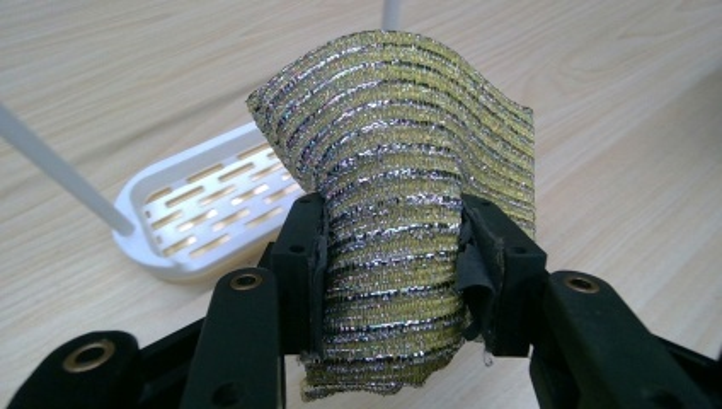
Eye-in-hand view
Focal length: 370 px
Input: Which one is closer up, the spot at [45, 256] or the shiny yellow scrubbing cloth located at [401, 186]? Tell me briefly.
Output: The shiny yellow scrubbing cloth located at [401, 186].
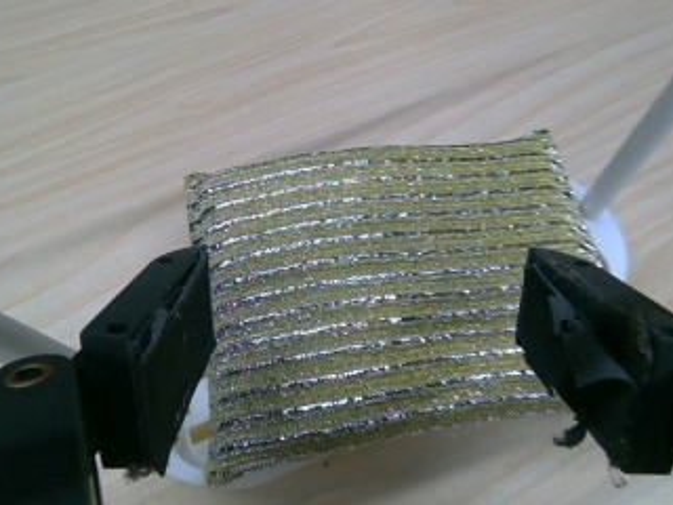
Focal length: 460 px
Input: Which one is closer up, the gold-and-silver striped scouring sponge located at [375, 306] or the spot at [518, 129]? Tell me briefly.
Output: The gold-and-silver striped scouring sponge located at [375, 306].
